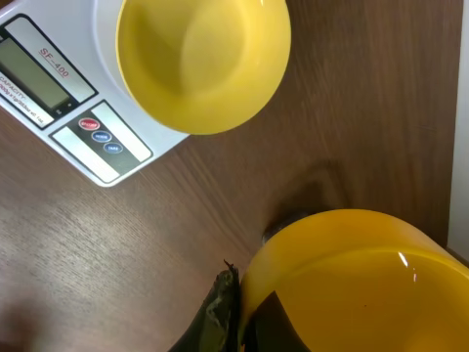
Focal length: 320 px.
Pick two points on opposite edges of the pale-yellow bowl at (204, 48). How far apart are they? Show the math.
Actual size: about 11.5 cm
Edges: (119, 66), (285, 66)
Apparent size = 285 - 119 = 166 px
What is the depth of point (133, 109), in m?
0.268
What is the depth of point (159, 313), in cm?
46.1
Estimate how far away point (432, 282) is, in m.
0.102
